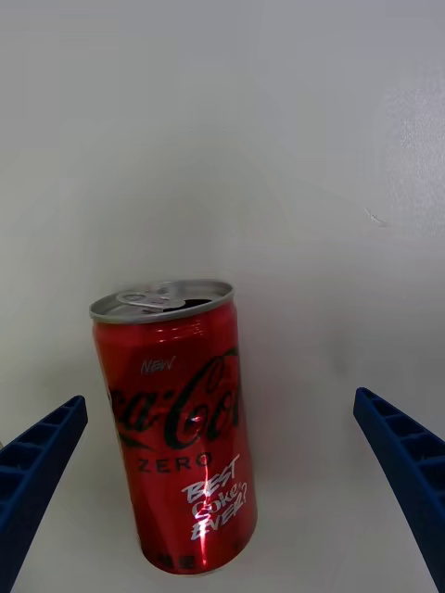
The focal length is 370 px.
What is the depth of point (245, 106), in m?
0.135
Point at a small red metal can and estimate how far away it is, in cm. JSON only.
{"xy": [182, 432], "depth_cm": 11.8}
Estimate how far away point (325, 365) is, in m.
0.152
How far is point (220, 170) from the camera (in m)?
0.143
